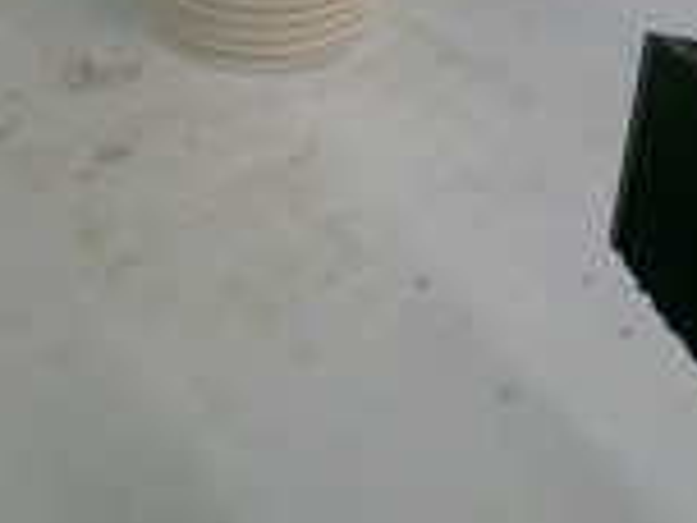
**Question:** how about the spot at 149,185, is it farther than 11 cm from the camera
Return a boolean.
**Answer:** true

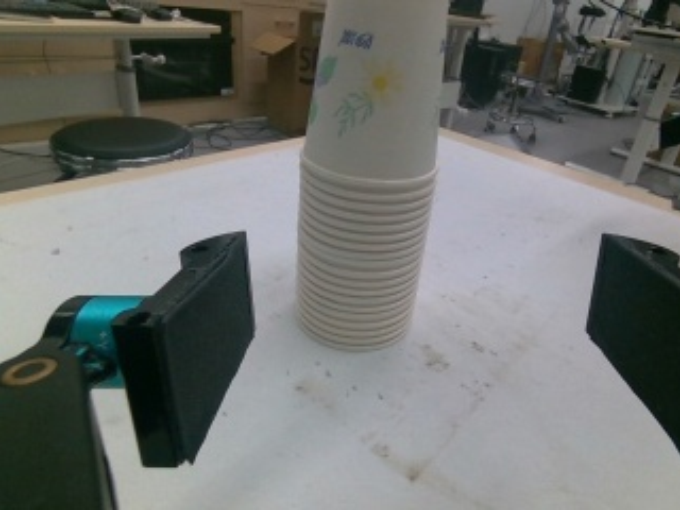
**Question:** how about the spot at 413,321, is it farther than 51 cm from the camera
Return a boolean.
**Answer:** false

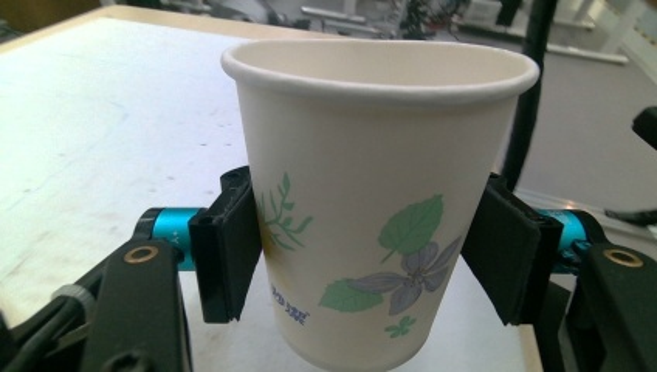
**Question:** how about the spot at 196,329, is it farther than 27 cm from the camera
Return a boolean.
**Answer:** false

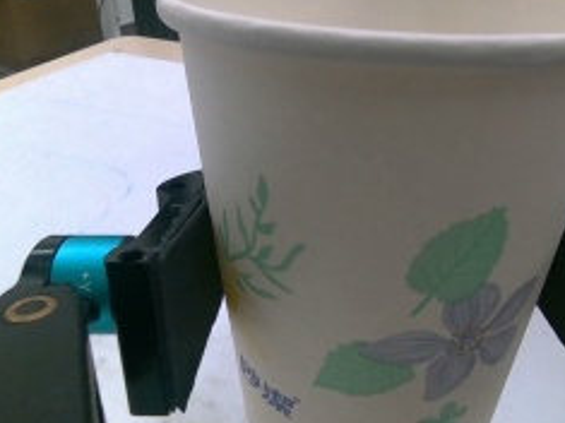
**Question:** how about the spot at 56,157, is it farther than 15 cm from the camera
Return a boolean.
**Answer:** true

